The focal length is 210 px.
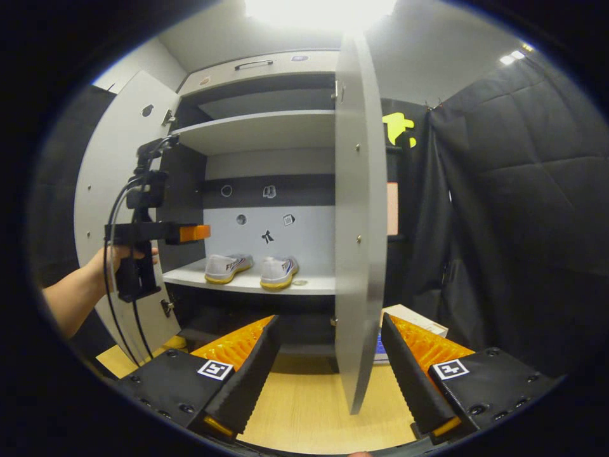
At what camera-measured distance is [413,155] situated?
0.96 m

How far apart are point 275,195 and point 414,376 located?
672mm

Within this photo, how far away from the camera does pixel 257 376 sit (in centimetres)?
8.0

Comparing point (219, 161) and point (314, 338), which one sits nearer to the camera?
point (314, 338)

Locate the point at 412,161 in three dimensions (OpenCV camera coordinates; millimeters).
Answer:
(589, -436, 966)

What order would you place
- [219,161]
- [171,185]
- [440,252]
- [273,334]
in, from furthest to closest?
1. [440,252]
2. [219,161]
3. [171,185]
4. [273,334]

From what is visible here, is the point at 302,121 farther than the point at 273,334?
Yes

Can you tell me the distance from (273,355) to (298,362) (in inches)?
20.89

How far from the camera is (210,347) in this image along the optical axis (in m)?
0.09

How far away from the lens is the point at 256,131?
1.662 feet

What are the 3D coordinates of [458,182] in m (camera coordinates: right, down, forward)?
(0.759, -0.273, 0.772)

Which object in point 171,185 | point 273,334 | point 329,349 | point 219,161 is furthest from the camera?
point 219,161

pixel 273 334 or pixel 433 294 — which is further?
pixel 433 294

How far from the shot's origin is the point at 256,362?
86 millimetres

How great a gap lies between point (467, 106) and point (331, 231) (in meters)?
0.99

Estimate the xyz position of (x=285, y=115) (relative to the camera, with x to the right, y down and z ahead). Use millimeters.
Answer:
(-56, -313, 425)

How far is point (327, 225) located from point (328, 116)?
0.39 meters

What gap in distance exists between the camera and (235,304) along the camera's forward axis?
0.69 m

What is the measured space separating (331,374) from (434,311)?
2.645 ft

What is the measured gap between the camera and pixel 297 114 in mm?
422

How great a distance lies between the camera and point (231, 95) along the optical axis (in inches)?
19.16

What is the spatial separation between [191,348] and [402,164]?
1328 millimetres

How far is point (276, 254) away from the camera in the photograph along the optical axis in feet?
2.29
